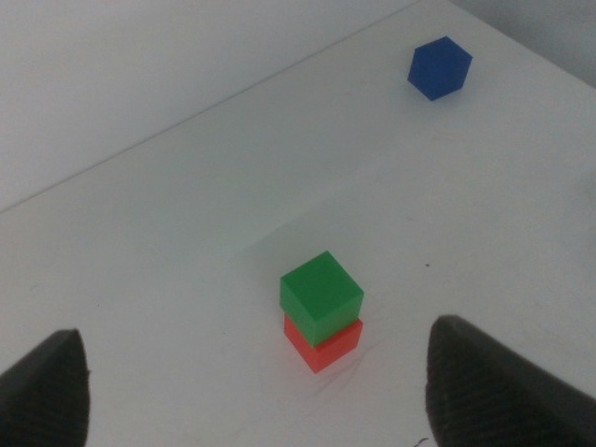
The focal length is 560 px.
Distance from the jaw tips to the red cube at 324,344 along the approach axis?

306 mm

how far from the green cube at 319,296 are the gripper tips right now

336 mm

Which way is the red cube at 324,344 from the gripper, left or right?

Right

